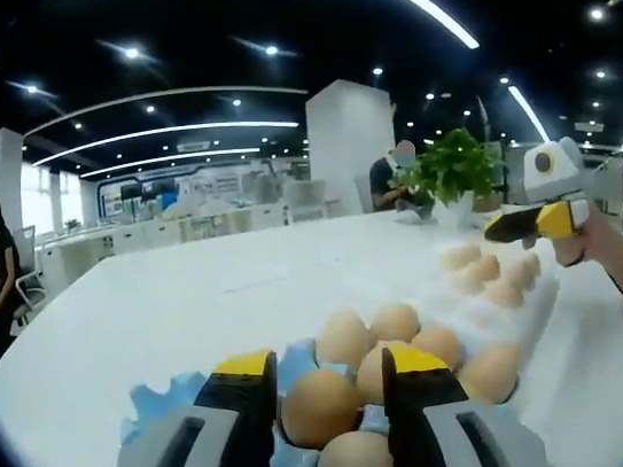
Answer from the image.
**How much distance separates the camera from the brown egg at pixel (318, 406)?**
3.9 in.

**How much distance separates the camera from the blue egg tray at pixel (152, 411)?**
4.1 in.

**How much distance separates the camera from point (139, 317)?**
11.4 in.

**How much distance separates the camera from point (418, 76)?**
120.5 in.

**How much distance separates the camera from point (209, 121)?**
163.2 in.

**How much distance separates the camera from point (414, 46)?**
93.9 in.

